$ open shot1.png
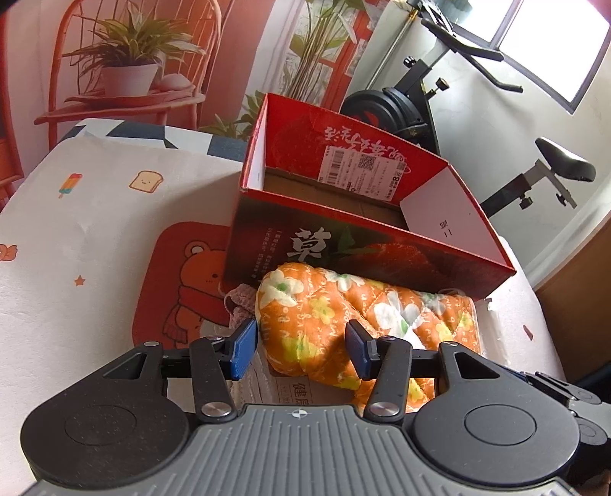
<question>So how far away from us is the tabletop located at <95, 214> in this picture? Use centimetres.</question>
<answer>It's about 26.9cm away.</answer>
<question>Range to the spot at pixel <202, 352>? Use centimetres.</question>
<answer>Close to 8.8cm.</answer>
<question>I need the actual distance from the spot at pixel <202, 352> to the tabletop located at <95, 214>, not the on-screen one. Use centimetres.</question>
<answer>Close to 29.0cm.</answer>
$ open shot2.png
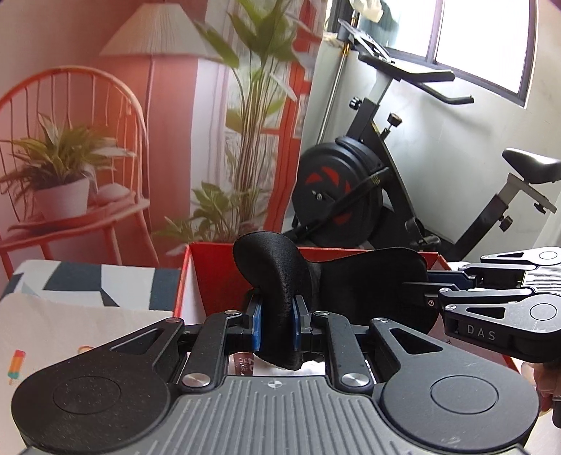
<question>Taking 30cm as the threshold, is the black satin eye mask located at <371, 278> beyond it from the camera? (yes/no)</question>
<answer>No.</answer>
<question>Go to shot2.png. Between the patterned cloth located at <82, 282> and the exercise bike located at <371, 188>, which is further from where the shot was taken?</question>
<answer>The exercise bike.</answer>
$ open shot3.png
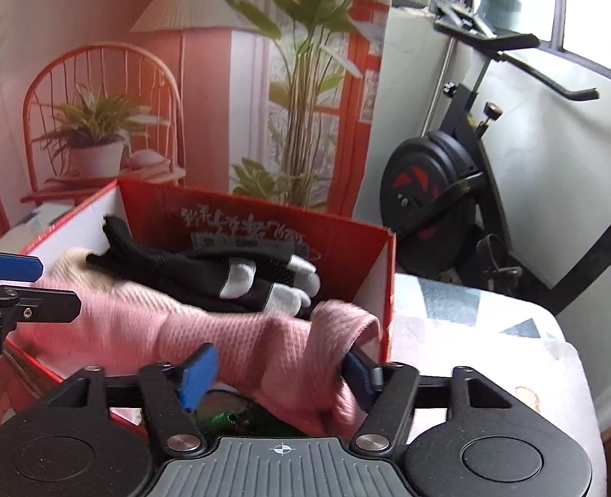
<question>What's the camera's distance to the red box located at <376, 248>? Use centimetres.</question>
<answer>About 29.6cm.</answer>
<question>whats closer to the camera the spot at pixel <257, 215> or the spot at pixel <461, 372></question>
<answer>Going with the spot at pixel <461, 372>.</answer>
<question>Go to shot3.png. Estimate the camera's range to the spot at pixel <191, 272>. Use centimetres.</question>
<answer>It's roughly 23.3cm from the lens.</answer>
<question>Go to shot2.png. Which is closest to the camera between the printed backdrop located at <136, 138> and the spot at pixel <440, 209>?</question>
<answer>The printed backdrop located at <136, 138> is nearer.</answer>
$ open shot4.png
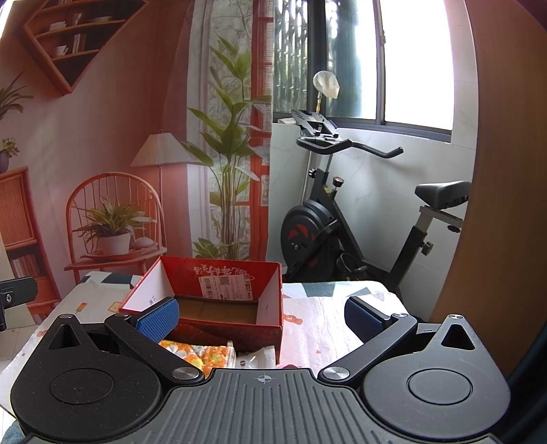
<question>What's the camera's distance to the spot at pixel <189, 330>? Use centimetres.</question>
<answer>It's about 41.9cm away.</answer>
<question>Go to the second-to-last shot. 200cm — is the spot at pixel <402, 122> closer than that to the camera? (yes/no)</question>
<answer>Yes.</answer>
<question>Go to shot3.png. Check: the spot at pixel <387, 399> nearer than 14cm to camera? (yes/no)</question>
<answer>Yes.</answer>
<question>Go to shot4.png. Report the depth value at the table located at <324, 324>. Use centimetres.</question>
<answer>Close to 59.3cm.</answer>
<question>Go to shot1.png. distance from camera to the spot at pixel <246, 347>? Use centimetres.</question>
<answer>Looks like 11.4cm.</answer>
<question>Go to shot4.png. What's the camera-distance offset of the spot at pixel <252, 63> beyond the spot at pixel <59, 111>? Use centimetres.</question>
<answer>by 30.2cm</answer>
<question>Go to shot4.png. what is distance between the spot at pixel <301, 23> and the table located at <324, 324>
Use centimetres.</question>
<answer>roughly 213.8cm</answer>
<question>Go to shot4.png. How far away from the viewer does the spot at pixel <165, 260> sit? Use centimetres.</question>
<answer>Somewhere near 62.5cm.</answer>
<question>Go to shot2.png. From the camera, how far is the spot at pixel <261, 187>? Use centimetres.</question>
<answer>85.2cm, roughly.</answer>
